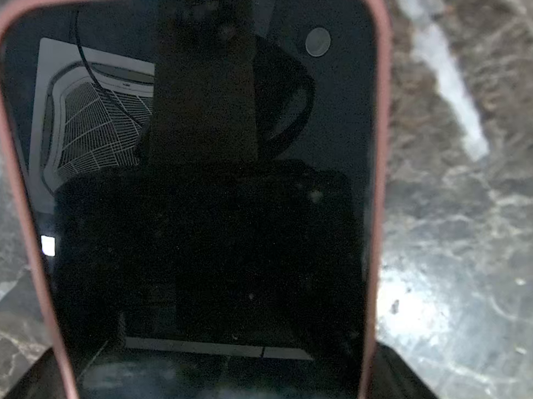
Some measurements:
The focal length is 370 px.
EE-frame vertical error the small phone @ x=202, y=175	2 inches up
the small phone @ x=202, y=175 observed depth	3 inches
